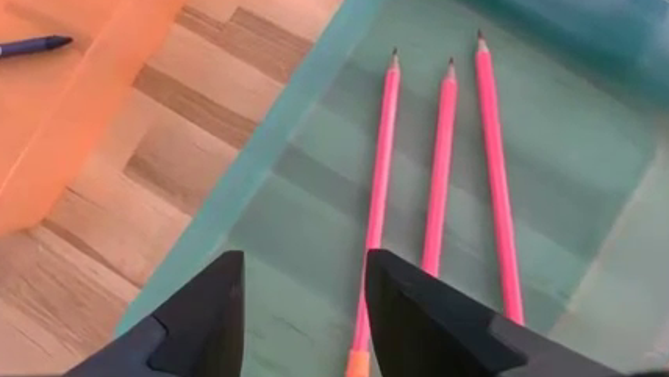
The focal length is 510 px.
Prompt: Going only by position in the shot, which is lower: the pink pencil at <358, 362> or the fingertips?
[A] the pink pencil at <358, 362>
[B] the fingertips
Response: [A] the pink pencil at <358, 362>

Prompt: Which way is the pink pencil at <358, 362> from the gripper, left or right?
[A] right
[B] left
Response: [A] right

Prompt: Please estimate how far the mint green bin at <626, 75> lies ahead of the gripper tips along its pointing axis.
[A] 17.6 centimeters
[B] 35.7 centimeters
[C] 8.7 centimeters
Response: [A] 17.6 centimeters

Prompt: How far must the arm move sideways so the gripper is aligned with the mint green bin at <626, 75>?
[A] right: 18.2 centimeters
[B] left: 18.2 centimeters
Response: [A] right: 18.2 centimeters

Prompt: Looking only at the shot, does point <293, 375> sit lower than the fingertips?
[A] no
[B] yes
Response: [B] yes

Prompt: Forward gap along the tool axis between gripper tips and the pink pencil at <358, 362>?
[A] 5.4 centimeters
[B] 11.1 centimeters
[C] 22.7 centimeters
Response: [B] 11.1 centimeters

